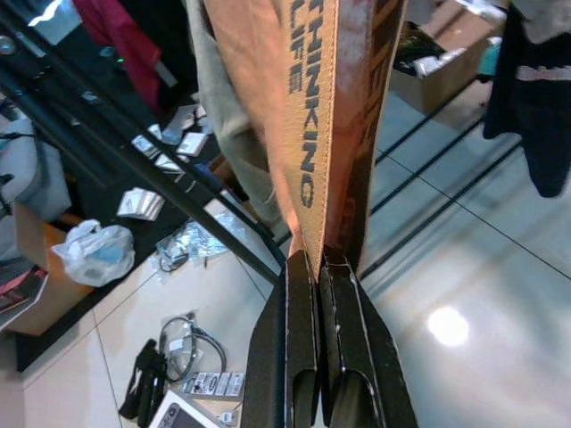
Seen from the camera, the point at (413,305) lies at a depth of 84 cm.
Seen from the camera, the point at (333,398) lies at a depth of 7 cm.
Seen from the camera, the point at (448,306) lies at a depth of 81 cm.
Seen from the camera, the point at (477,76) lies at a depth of 97 cm.
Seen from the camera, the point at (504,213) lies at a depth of 85 cm.
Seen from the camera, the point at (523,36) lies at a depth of 48 cm.
